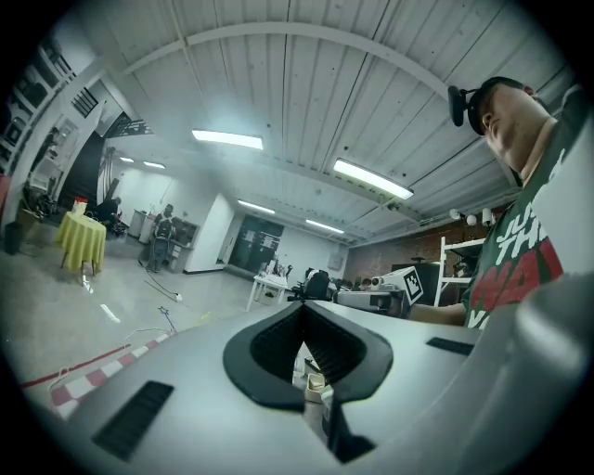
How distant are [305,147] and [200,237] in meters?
3.38

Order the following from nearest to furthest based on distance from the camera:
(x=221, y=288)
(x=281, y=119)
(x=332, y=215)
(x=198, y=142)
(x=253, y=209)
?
(x=281, y=119) < (x=198, y=142) < (x=221, y=288) < (x=332, y=215) < (x=253, y=209)

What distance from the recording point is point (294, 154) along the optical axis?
7.337ft

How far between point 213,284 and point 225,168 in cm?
308.5

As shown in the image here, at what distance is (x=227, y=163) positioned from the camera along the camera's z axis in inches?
117.91

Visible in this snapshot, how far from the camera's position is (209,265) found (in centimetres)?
410.7

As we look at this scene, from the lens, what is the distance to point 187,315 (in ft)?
4.96

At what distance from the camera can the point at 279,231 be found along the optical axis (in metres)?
5.16

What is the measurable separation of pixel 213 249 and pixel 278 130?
13.124ft

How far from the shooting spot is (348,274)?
16.828 feet

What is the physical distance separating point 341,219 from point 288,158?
2.69m

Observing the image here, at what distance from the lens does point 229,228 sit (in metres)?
5.04

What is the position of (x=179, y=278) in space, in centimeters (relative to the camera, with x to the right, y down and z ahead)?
(-272.7, 100.2, 257.4)

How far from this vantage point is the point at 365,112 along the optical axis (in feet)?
3.94

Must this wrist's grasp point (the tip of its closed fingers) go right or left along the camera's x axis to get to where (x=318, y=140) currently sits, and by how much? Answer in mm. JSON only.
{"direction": "right", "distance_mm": 296}

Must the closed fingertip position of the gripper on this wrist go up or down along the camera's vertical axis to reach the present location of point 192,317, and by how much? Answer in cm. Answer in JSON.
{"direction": "down", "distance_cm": 112.7}

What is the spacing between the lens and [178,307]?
62.44 inches

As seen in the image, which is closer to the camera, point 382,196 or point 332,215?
point 382,196

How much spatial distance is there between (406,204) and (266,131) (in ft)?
9.91

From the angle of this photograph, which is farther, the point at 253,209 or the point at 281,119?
the point at 253,209

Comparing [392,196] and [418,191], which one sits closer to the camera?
[418,191]

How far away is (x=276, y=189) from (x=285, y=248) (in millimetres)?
2113

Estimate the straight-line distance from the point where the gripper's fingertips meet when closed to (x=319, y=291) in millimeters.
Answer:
3490

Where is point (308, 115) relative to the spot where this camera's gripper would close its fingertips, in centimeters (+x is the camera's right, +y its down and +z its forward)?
(12.5, -159.1, 135.3)

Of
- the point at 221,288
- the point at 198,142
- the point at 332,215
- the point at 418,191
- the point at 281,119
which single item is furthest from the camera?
the point at 332,215

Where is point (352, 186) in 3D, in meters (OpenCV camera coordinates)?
(1.041, -0.954, 2.514)

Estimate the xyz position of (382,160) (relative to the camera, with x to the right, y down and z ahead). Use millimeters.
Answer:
(1271, -1121, 1769)
